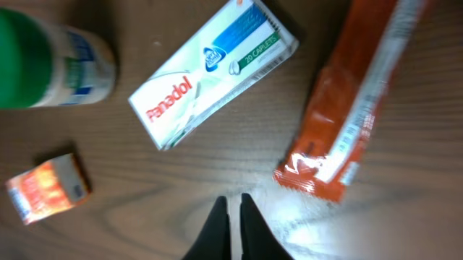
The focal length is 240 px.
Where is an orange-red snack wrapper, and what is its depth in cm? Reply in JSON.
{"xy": [317, 170], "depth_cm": 16.2}
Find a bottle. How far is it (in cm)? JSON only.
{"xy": [58, 66], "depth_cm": 16.4}
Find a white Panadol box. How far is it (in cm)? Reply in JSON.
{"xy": [241, 44], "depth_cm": 15.4}
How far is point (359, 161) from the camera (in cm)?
16.7
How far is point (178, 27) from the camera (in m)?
0.19
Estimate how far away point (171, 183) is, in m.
0.22
